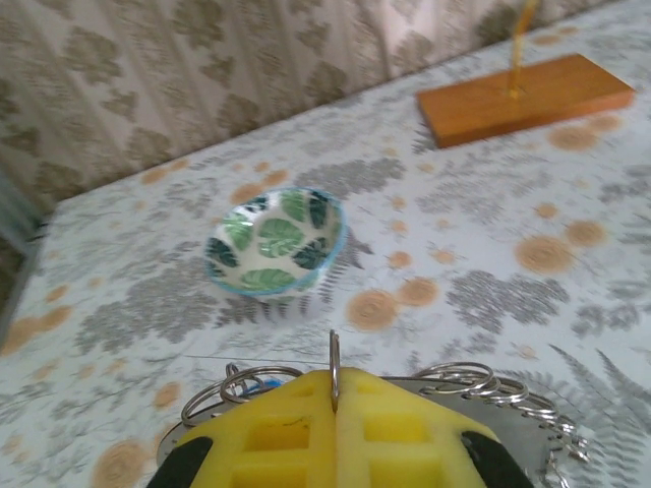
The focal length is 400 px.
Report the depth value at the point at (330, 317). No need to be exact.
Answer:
0.33 m.
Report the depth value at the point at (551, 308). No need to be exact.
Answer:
0.29 m.
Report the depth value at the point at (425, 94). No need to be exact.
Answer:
0.52 m.
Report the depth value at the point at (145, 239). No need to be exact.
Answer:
0.47 m.
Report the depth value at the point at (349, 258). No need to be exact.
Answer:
0.37 m.
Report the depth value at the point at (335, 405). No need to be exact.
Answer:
0.07 m.
